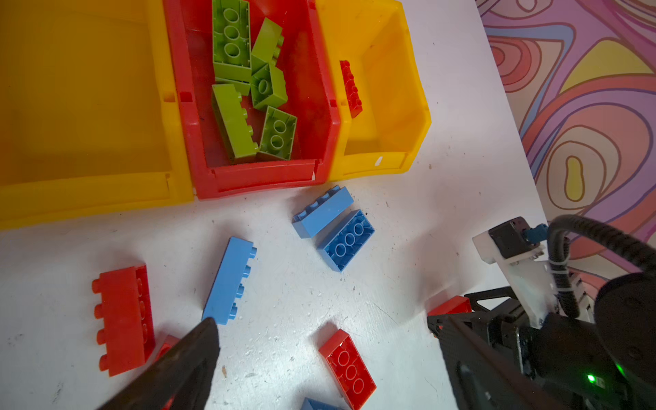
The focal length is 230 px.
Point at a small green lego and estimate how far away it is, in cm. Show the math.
Pixel: (278, 130)
Opposite edges: (262, 130), (294, 136)
Size in the image = √((294 − 262)² + (136 − 130)²) = 33 px
Real size ≈ 3.2 cm
Distance from the camera = focal length × real size ÷ size in the image = 230 × 3.2 ÷ 33 = 22.3 cm
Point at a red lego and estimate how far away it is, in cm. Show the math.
Pixel: (340, 353)
Opposite edges: (335, 377), (363, 361)
Size in the image = √((363 − 335)² + (377 − 361)²) = 32 px
Real size ≈ 3.1 cm
Distance from the camera = focal length × real size ÷ size in the image = 230 × 3.1 ÷ 32 = 22.3 cm
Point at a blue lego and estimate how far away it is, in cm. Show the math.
Pixel: (219, 309)
Opposite edges: (216, 277), (243, 286)
Size in the image = √((243 − 216)² + (286 − 277)²) = 28 px
Real size ≈ 2.3 cm
Distance from the camera = focal length × real size ÷ size in the image = 230 × 2.3 ÷ 28 = 18.9 cm
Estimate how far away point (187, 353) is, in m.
0.075
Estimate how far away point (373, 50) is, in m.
0.315
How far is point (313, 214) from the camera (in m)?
0.230
